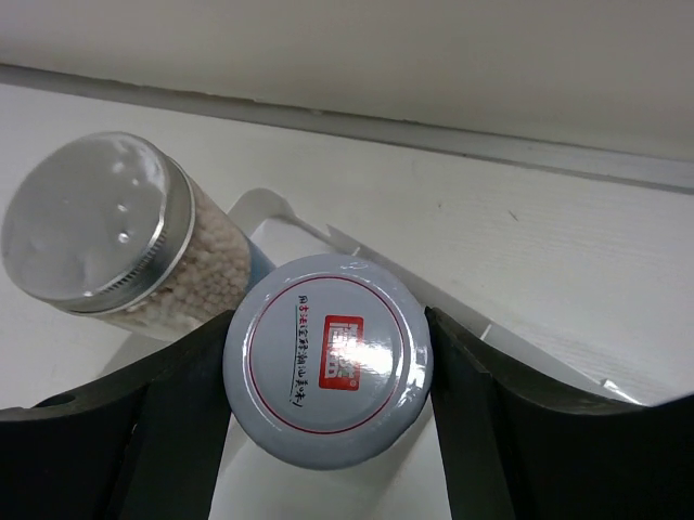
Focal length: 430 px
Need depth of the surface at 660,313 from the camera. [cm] 23.1
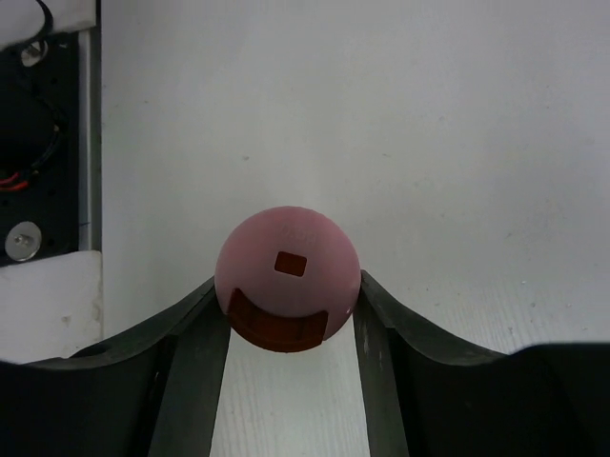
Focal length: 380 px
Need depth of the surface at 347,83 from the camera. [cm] 27.3
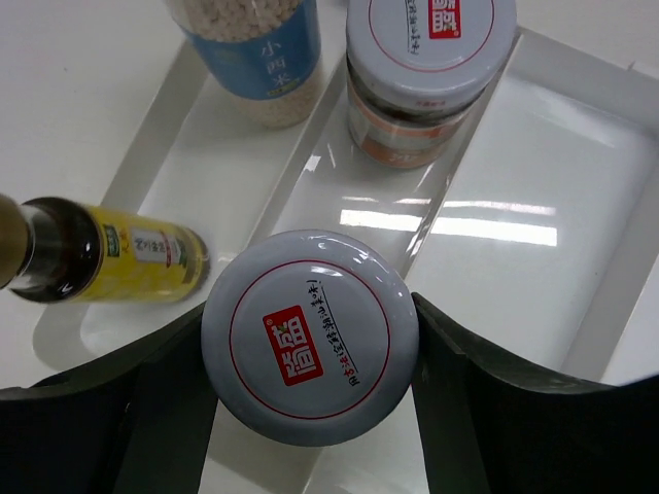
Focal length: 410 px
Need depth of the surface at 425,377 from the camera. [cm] 11.3
